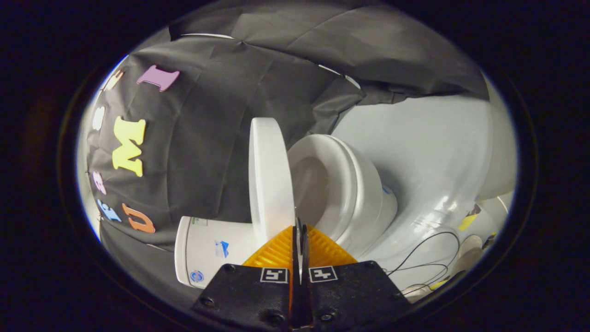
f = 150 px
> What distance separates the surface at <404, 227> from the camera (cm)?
That's 39.6 centimeters.
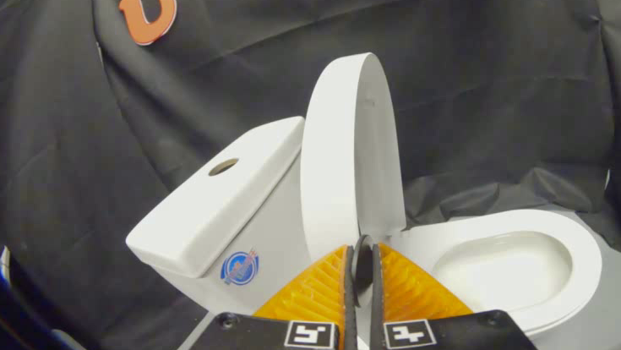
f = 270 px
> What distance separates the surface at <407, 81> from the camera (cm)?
That's 79.8 centimeters.
